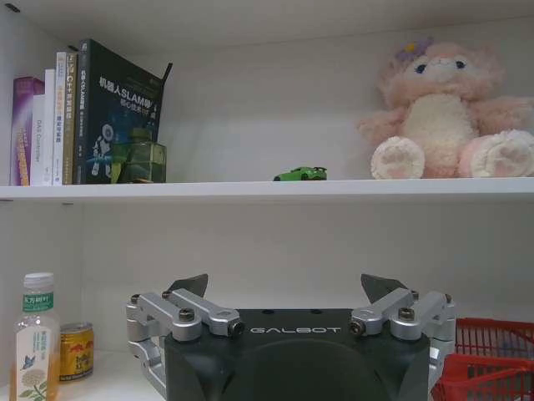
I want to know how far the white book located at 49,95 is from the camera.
22.2 inches
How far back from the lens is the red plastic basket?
16.5 inches
